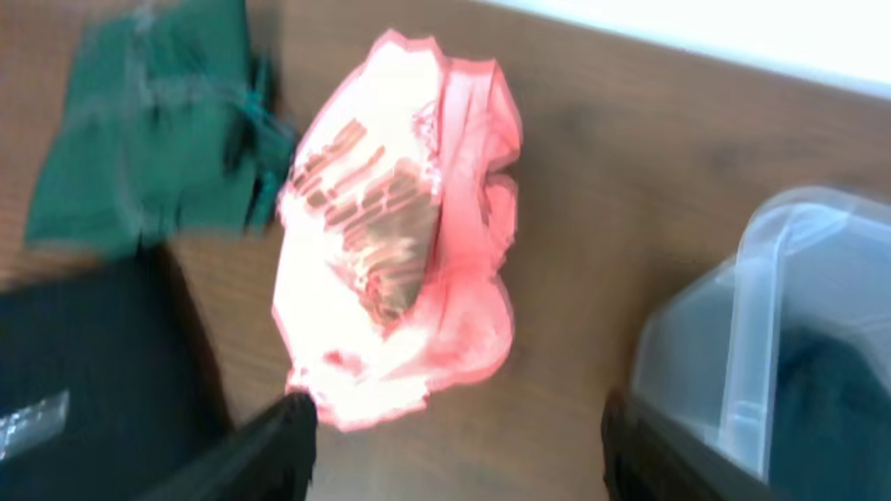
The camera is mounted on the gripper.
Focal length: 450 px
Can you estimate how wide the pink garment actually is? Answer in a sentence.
It measures about 140 millimeters.
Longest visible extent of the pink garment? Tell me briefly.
237 millimeters.
